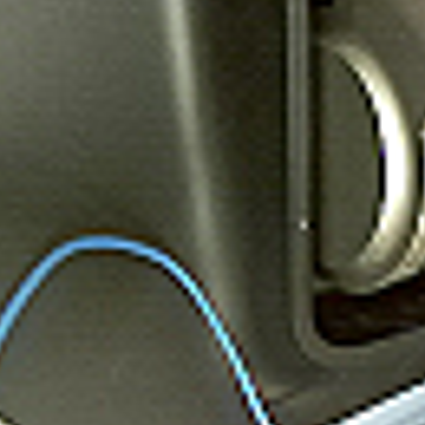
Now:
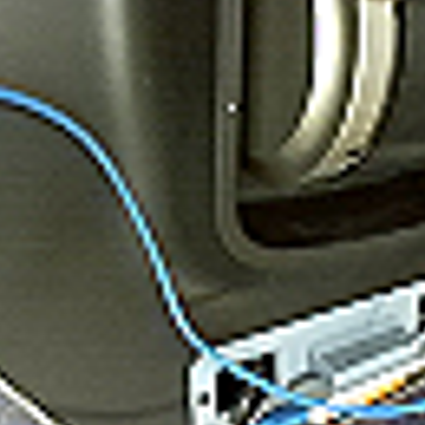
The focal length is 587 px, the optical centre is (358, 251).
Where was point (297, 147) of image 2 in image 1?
[370, 259]
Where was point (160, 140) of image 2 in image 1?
[238, 258]
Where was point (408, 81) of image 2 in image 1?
out of view
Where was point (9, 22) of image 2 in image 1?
[105, 173]
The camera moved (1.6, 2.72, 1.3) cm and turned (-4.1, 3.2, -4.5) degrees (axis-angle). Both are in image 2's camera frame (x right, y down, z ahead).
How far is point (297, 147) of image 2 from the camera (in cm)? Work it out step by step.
In image 1: (370, 259)
Lens distortion: small
Without the rotation = (370, 259) rotated by (4.1, -3.2, 4.5) degrees = (338, 217)
Disparity in y = 217 - 147 = 70 px
Pixels from centre = 217 - 251 = -34 px
Depth = (focal length · move down - pixels from centre · move ahead) / disparity = (587 · 2.72 - (-34) · 1.3) / 70 = (1596.64 - (-44.2)) / 70 = 1640.84 / 70 = 23.4 cm
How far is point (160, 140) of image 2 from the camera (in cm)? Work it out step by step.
In image 1: (238, 258)
Lens distortion: small
Without the rotation = (238, 258) rotated by (4.1, -3.2, 4.5) degrees = (205, 205)
Disparity in y = 205 - 140 = 65 px
Pixels from centre = 205 - 251 = -46 px
Depth = (focal length · move down - pixels from centre · move ahead) / disparity = (587 · 2.72 - (-46) · 1.3) / 65 = (1596.64 - (-59.8)) / 65 = 1656.44 / 65 = 25.5 cm
